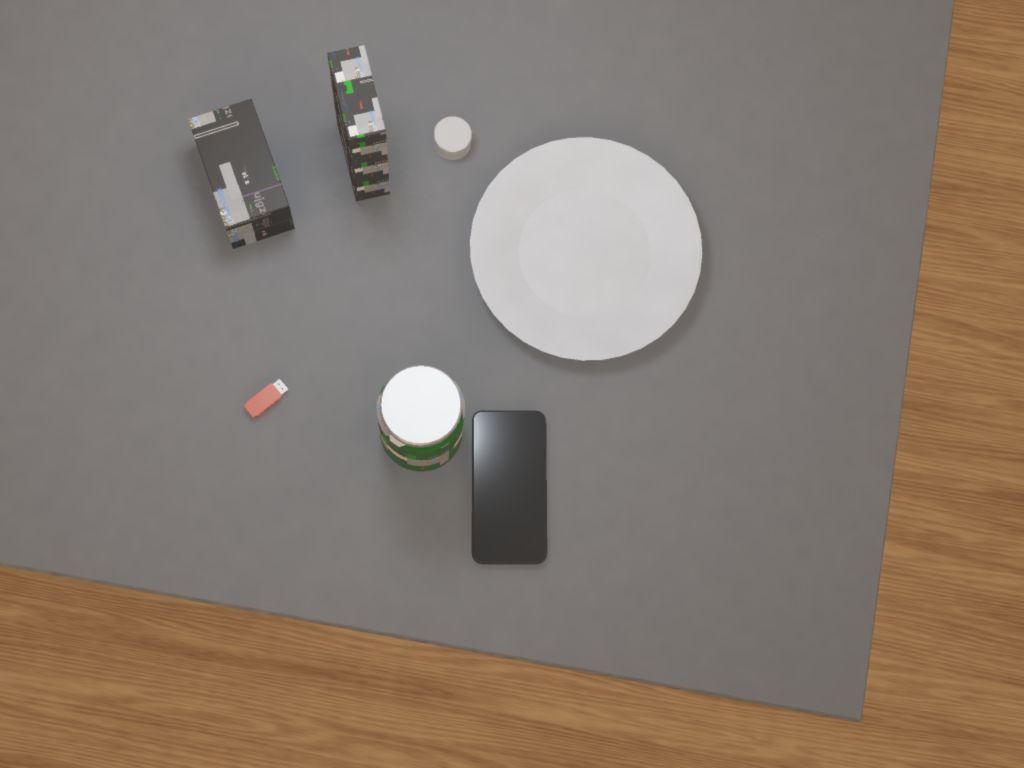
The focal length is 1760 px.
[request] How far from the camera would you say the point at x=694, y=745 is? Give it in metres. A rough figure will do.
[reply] 2.4 m from the camera.
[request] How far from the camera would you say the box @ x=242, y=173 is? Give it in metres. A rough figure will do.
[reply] 1.8 m from the camera.
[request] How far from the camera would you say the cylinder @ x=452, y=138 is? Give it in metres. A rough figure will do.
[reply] 1.9 m from the camera.
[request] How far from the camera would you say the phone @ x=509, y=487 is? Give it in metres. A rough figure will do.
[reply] 1.8 m from the camera.
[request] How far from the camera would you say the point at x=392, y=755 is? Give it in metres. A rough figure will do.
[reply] 2.4 m from the camera.
